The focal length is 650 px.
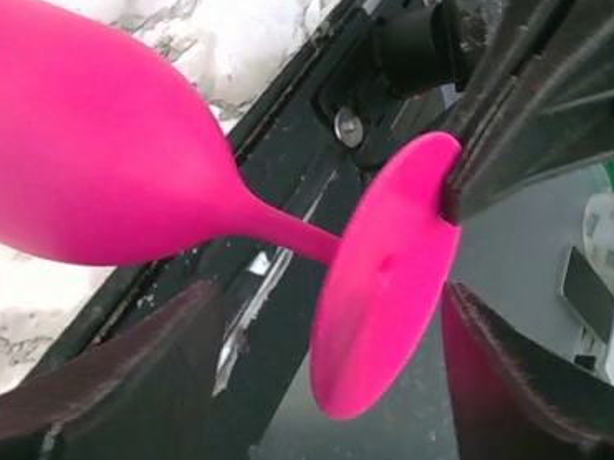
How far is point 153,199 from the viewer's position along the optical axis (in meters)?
0.18

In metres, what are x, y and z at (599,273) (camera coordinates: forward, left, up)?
(0.824, -0.385, -0.058)

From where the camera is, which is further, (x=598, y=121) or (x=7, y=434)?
(x=598, y=121)

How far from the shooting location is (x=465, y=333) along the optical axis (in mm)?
112

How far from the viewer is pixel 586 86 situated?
17.2cm

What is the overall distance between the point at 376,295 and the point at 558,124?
0.245 ft

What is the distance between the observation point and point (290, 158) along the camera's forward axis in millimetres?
453

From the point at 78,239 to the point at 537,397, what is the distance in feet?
0.48

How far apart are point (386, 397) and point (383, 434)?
0.03 m

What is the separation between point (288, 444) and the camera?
435mm

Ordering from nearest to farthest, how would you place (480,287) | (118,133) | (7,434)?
(7,434)
(118,133)
(480,287)

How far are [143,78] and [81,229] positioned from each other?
46 mm

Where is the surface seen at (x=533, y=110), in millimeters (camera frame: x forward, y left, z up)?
(162, -58, 31)

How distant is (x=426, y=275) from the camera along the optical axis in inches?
7.07

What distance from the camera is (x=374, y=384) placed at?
169 millimetres

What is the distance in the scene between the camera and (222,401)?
39.8 cm

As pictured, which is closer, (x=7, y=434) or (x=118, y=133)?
(x=7, y=434)
